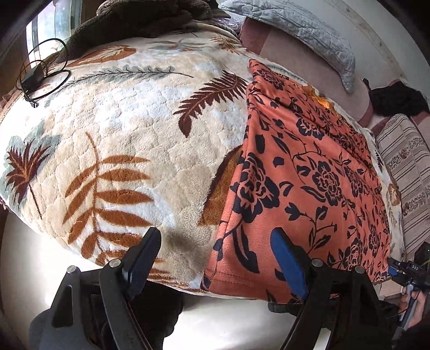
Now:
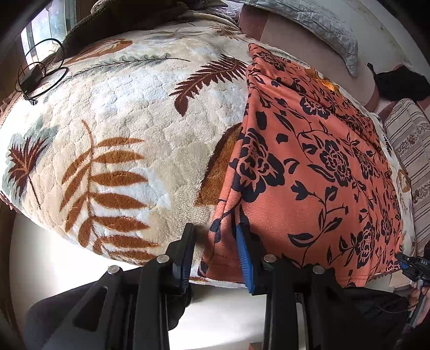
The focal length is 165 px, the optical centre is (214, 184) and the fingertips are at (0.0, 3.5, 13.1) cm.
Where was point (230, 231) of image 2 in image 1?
[231, 250]
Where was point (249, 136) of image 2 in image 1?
[249, 161]
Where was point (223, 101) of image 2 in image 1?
[225, 122]
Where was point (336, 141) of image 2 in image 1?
[328, 162]
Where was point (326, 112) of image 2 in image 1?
[320, 132]
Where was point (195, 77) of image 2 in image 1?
[198, 95]
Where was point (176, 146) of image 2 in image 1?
[181, 167]
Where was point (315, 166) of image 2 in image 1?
[308, 188]
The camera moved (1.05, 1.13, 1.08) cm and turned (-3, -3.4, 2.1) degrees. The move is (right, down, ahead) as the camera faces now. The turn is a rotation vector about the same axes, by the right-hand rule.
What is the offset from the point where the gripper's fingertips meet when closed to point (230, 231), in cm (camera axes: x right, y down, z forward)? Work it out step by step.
In image 1: (231, 250)
Lens distortion: small
Without the rotation = (231, 250) rotated by (3, 3.4, -2.1) degrees = (243, 240)
Parallax in x = 243 - 230 = 13 px
Pixels from centre = 243 - 214 = 29 px
Depth = (focal length * move right - pixels from centre * move ahead) / parallax = (165 * 1.05 - 29 * 1.08) / 13 = (173.25 - 31.32) / 13 = 141.93 / 13 = 10.9 cm
Right of the camera = (x - centre x) * depth / focal length = (230 - 214) * 10.9 / 165 = 1.1 cm
Down from the camera = (y - centre y) * depth / focal length = (231 - 184) * 10.9 / 165 = 3.1 cm
Offset = (right, down, depth) - fingertips = (1.1, 3.1, 10.9) - (0.0, 3.5, 13.1) = (1.1, -0.4, -2.2) cm
Between the fingers? yes
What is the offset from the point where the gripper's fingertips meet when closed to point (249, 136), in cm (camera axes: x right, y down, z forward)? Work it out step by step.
In image 1: (249, 161)
Lens distortion: too large to triangulate
Depth ≈ 14.5 cm
Right of the camera ≈ 3.2 cm
Down from the camera ≈ -4.4 cm
Offset = (right, down, depth) - fingertips = (3.2, -4.4, 14.5) - (0.0, 3.5, 13.1) = (3.2, -7.9, 1.4) cm
Between the fingers? no
